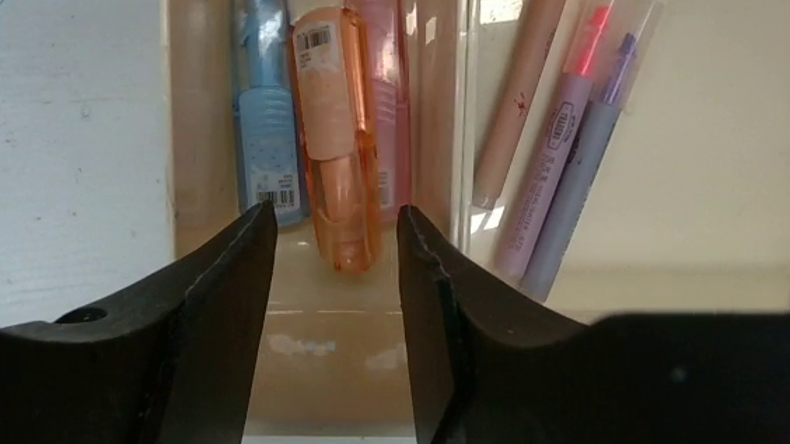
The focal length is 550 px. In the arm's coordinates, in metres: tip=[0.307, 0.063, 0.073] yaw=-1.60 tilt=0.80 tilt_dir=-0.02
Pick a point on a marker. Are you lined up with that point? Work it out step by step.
Marker: pixel (640, 13)
Going straight down, the gripper lands at: (341, 200)
Offset right in the image ≈ 0.107 m
Offset up in the image ≈ 0.067 m
Image right, in the arm's axes = (cos(yaw), sin(yaw)) = (cos(-1.60), sin(-1.60)) = (-0.029, -1.000)
Image up, in the arm's axes = (-sin(yaw), cos(yaw)) = (1.000, -0.029)
Move = offset right × image right + offset up × image up = 0.107 × (-0.029, -1.000) + 0.067 × (1.000, -0.029) = (0.064, -0.109) m
Target = tip + move = (0.307, 0.063) + (0.064, -0.109) = (0.371, -0.046) m
Distance to move = √(0.064² + (-0.109)²) = 0.126 m
Lined up (within 0.02 m)? 0.126 ≥ 0.02, so no
